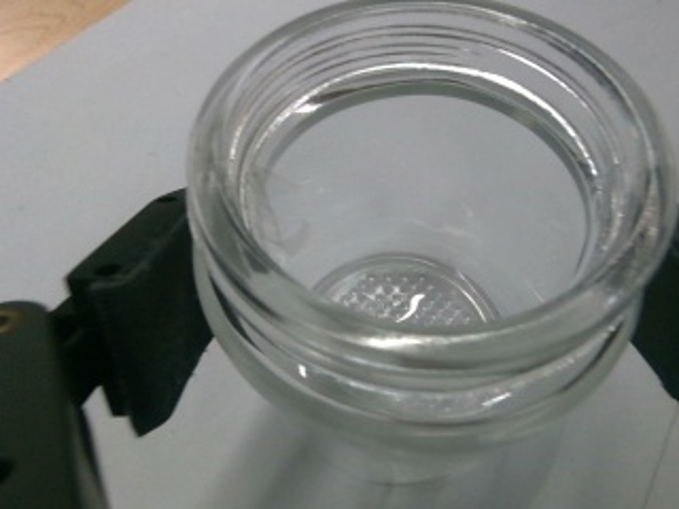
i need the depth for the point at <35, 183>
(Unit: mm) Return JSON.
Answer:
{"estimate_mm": 194}
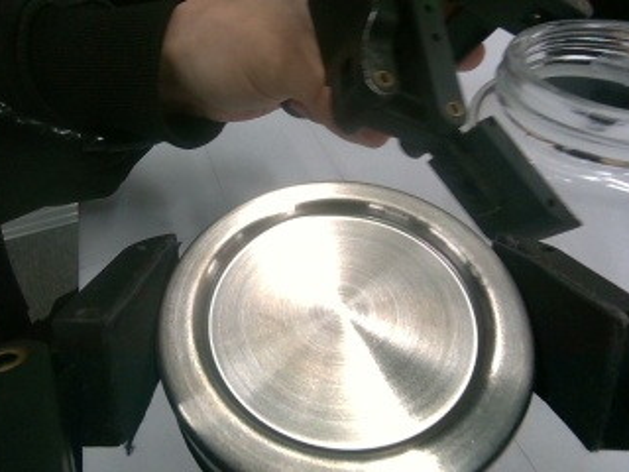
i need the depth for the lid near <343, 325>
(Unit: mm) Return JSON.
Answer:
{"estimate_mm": 74}
